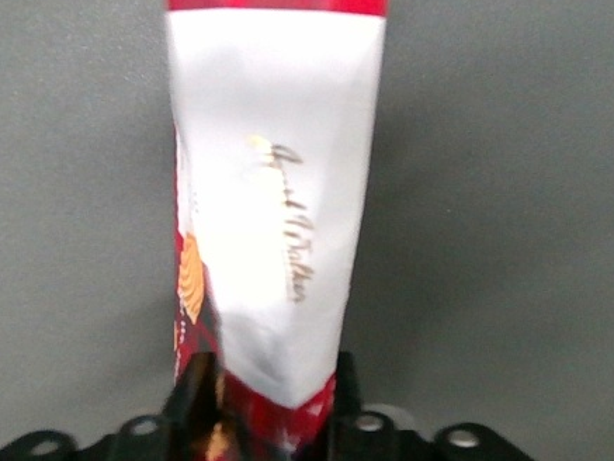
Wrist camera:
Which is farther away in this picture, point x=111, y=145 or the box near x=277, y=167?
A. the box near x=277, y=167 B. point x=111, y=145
B. point x=111, y=145

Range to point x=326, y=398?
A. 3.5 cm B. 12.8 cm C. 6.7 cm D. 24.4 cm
B. 12.8 cm

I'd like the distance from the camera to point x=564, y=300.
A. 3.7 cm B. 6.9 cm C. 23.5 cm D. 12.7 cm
C. 23.5 cm

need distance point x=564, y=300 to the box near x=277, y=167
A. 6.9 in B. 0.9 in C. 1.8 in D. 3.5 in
A. 6.9 in

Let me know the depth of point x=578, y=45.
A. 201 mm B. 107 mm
A. 201 mm

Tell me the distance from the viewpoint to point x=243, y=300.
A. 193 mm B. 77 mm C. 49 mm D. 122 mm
D. 122 mm

